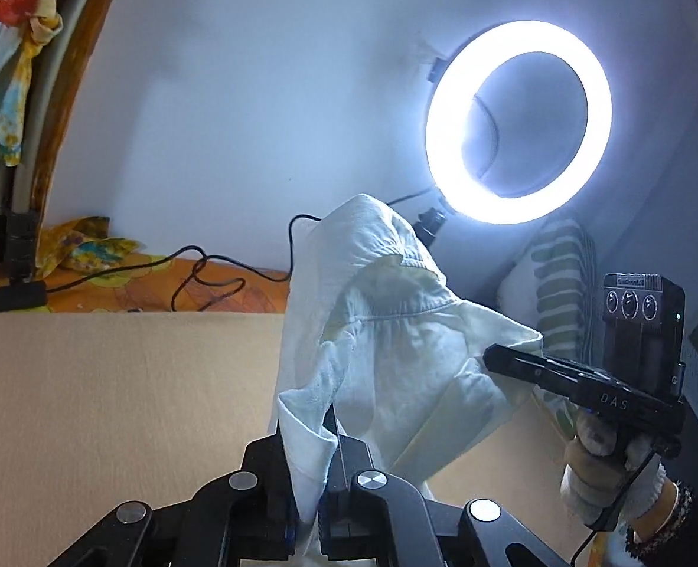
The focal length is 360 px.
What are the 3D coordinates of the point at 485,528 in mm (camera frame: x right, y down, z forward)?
(29, 48, 57)

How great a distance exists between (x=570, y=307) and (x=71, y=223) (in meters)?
0.966

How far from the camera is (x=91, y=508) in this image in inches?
5.53

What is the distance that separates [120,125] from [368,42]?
0.252 m

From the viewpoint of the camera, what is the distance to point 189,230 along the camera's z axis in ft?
1.213

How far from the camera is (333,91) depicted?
342 millimetres

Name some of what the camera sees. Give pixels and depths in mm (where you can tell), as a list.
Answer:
- colourful scarf (7, 101)
- small pale white shirt (391, 348)
- lit ring light (519, 123)
- tan table (48, 425): 160 mm

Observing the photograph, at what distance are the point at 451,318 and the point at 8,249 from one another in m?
0.341

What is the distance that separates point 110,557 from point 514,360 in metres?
0.229

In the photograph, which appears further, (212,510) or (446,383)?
(446,383)

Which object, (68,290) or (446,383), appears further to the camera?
(68,290)

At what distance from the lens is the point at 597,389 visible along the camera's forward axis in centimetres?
17.4

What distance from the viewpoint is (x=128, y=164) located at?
0.911 ft

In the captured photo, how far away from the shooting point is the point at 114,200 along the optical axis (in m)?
0.292

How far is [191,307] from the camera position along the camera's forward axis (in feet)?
1.087

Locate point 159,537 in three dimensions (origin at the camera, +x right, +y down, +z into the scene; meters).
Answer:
(-0.038, 0.053, 0.054)

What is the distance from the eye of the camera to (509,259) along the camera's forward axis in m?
0.883

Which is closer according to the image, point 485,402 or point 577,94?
point 485,402
